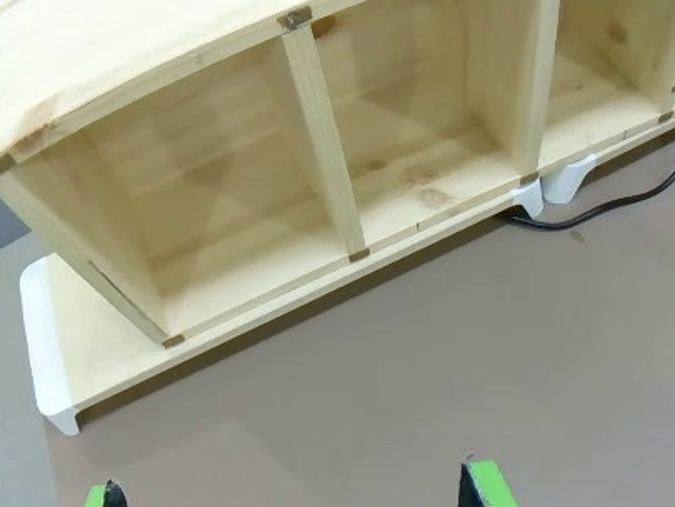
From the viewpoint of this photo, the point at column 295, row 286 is 555 mm away.
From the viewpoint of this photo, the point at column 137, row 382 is 550 mm away.
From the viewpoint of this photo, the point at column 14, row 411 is 1232 mm away.
